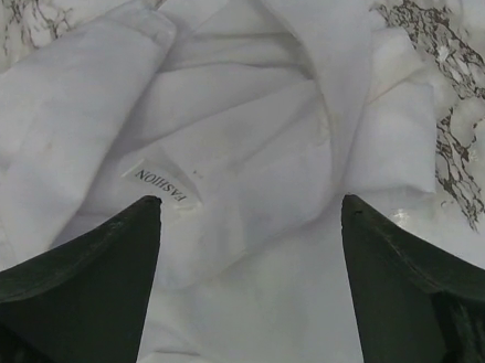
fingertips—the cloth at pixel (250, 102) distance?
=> ~7.6 cm
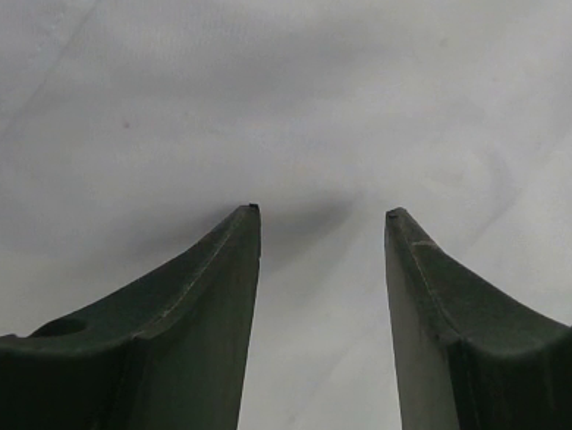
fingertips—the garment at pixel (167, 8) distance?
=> ~6.4 cm
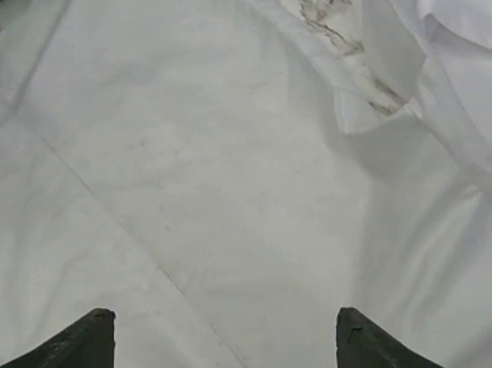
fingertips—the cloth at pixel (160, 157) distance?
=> ~31.5 cm
